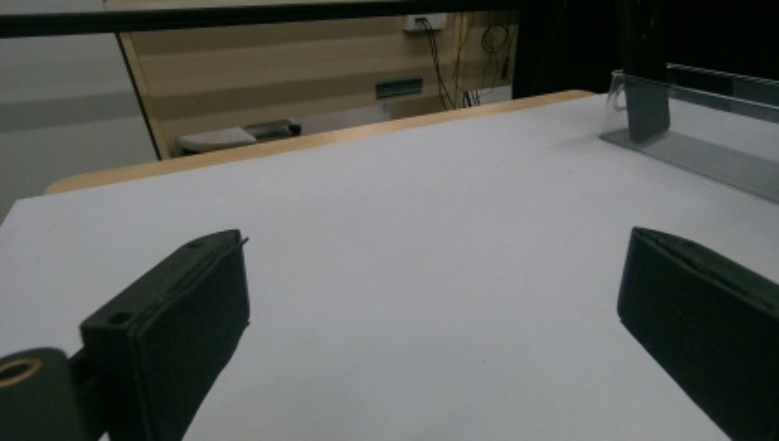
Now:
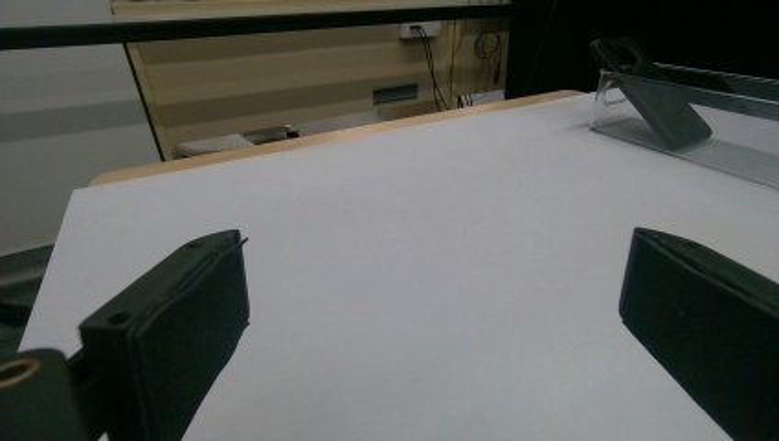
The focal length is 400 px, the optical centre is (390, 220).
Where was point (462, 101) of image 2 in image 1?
[468, 97]
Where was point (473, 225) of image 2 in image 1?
[456, 251]
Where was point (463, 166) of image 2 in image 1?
[454, 177]
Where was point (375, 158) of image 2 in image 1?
[358, 167]
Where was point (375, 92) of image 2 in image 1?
[378, 87]
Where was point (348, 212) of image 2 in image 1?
[317, 232]
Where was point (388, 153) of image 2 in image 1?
[373, 160]
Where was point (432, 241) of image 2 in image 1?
[408, 272]
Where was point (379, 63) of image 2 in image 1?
[382, 56]
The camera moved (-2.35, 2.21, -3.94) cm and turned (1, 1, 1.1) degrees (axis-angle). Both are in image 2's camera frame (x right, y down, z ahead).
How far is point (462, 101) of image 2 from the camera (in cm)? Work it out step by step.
Same point in image 1: (468, 97)
Lens distortion: small
Without the rotation = (468, 97) rotated by (-1, -1, -1.1) degrees = (458, 104)
Disparity in x = 458 - 462 = -4 px, too small to triangulate
Depth by eye: about 183.3 cm
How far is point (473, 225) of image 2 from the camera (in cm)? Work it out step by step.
Same point in image 1: (456, 251)
Lens distortion: small
Without the rotation = (456, 251) rotated by (-1, -1, -1.1) degrees = (450, 257)
Disparity in y = 257 - 225 = 32 px
Pixels from centre = 257 - 220 = 37 px
Depth = (focal length * move down - pixels from centre * move ahead) / disparity = (400 * 2.21 - 37 * (-3.94)) / 32 = (884 - (-145.78)) / 32 = 1029.78 / 32 = 32.2 cm
